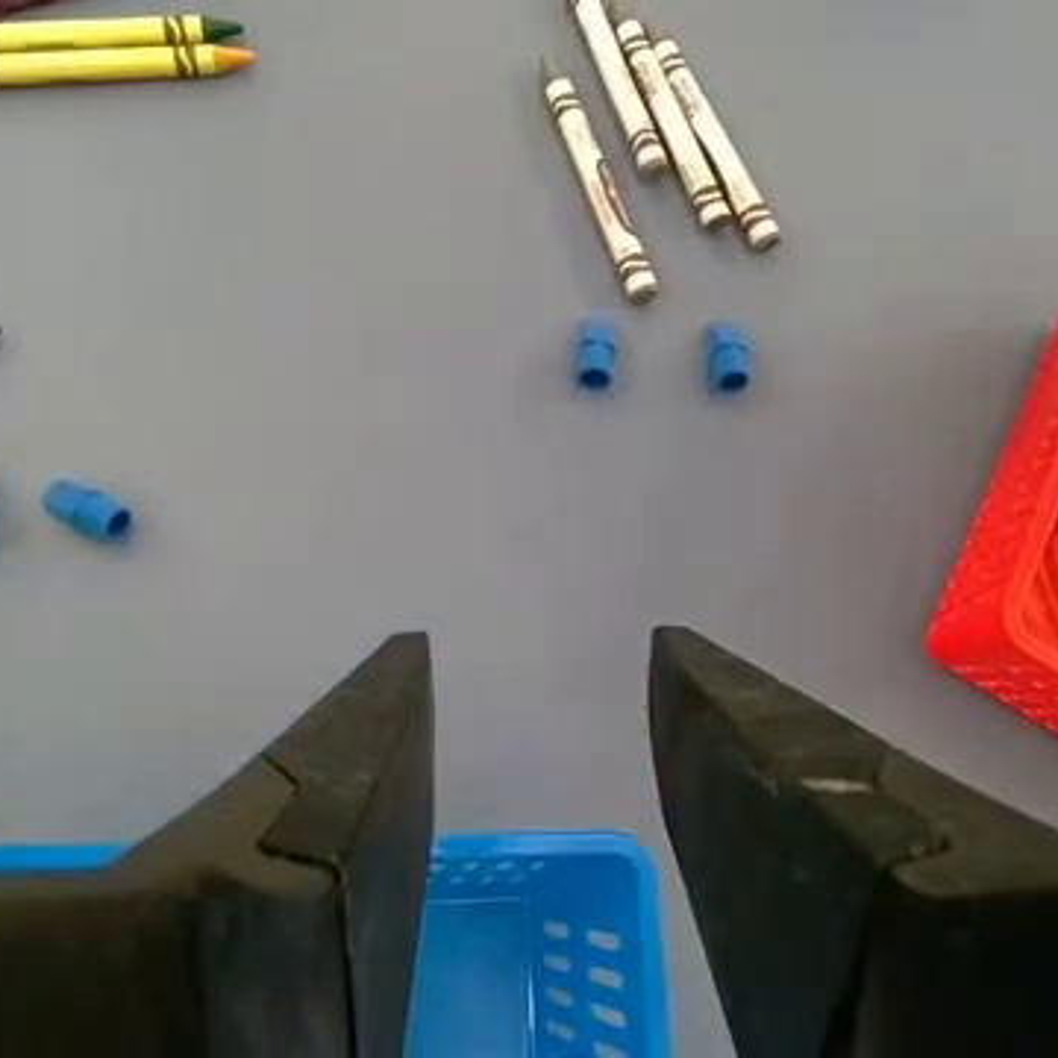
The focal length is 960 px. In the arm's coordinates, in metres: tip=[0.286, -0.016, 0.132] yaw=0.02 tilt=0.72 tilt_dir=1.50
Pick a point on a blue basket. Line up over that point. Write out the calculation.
Blue basket: at (539, 985)
Spot straight below the gripper: (452, 790)
Error right in the picture ≈ 0.020 m
Error up in the picture ≈ -0.043 m
Picture right, in the arm's axes = (cos(yaw), sin(yaw)) = (cos(0.02), sin(0.02)) = (1.000, 0.020)
Picture up, in the arm's axes = (-sin(yaw), cos(yaw)) = (-0.020, 1.000)
Move = error right × picture right + error up × picture up = 0.020 × (1.000, 0.020) + (-0.043) × (-0.020, 1.000) = (0.021, -0.043) m
Goal = tip + move = (0.286, -0.016) + (0.021, -0.043) = (0.307, -0.059) m
Length of the move = √(0.021² + (-0.043)²) = 0.048 m
Lined up before moving (within 0.02 m)? 0.048 ≥ 0.02, so no
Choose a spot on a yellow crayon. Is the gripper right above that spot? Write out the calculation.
Yellow crayon: at (119, 63)
Spot straight below the gripper: (452, 790)
Error right in the picture ≈ -0.102 m
Error up in the picture ≈ 0.209 m
Picture right, in the arm's axes = (cos(yaw), sin(yaw)) = (cos(0.02), sin(0.02)) = (1.000, 0.020)
Picture up, in the arm's axes = (-sin(yaw), cos(yaw)) = (-0.020, 1.000)
Move = error right × picture right + error up × picture up = -0.102 × (1.000, 0.020) + 0.209 × (-0.020, 1.000) = (-0.106, 0.207) m
Goal = tip + move = (0.286, -0.016) + (-0.106, 0.207) = (0.180, 0.191) m
Length of the move = √((-0.106)² + 0.207²) = 0.233 m
Lined up (within 0.02 m)? 0.233 ≥ 0.02, so no
